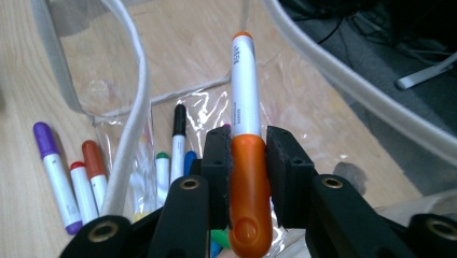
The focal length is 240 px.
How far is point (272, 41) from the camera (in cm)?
41.5
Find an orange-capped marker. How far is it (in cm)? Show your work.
Location: (96, 169)
Edges: (89, 177), (105, 173)
Size in pixels = sqrt((105 - 89)^2 + (177 - 173)^2) = 16 px
True size: about 1.7 cm
Depth = focal length * true size / size in pixels = 240 * 1.7 / 16 = 25.5 cm
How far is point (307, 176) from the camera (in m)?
0.07
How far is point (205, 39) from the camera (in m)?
0.39
